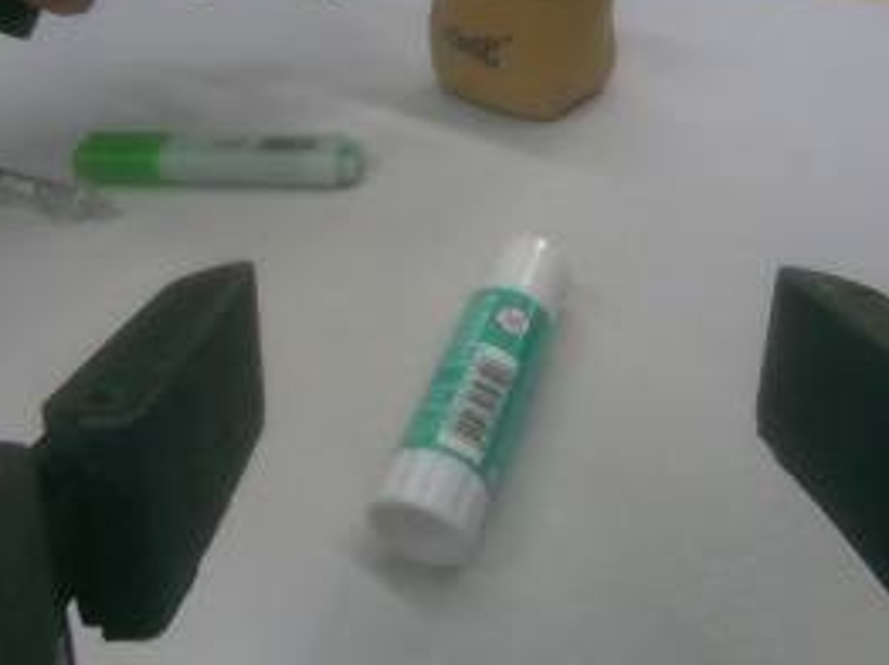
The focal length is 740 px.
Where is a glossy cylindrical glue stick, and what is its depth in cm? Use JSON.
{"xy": [425, 510], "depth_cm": 15.9}
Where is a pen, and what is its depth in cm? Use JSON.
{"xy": [62, 198], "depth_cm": 30.0}
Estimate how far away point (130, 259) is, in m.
0.27
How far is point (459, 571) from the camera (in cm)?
17.3
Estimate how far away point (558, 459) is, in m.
0.19
